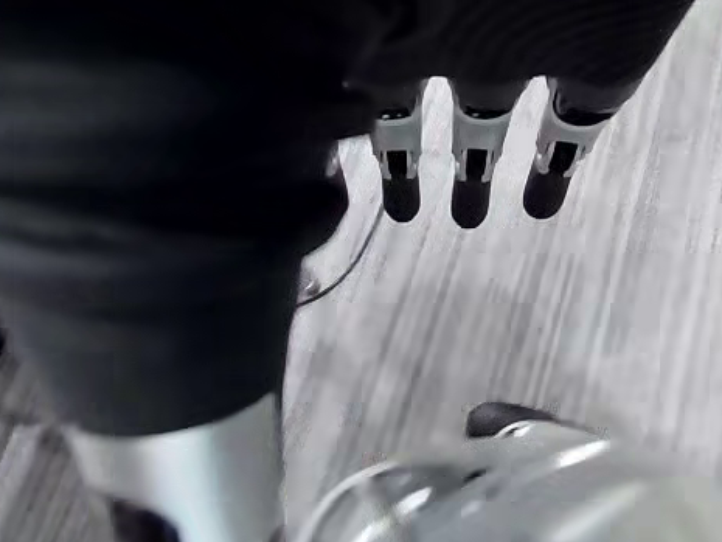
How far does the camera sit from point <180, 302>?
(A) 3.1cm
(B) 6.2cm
B
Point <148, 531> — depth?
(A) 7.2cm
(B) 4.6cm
A
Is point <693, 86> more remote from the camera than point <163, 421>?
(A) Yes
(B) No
A
